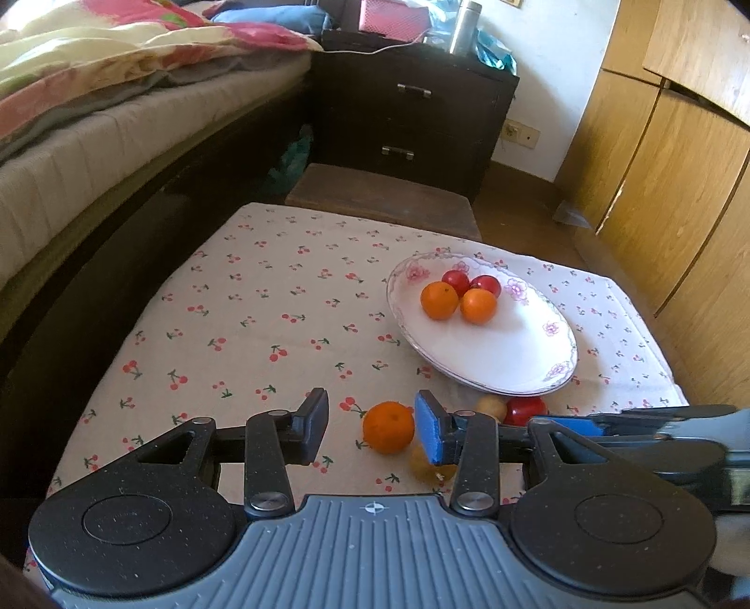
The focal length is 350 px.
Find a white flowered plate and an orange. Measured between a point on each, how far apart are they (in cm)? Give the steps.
White flowered plate: pixel (524, 352), depth ≈ 30.9 cm
Orange: pixel (389, 421), depth ≈ 20.7 cm
Difference in the image plane ≈ 13.7 cm
Depth difference = 30.9 - 20.7 = 10.2 cm
Distance = √(difference in the image plane² + depth difference²) = √(13.7² + 10.2²) = 17.1 cm
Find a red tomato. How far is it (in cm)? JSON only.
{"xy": [485, 282], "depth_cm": 33.6}
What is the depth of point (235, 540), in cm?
4.9
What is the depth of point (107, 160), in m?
0.190
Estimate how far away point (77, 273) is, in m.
0.182
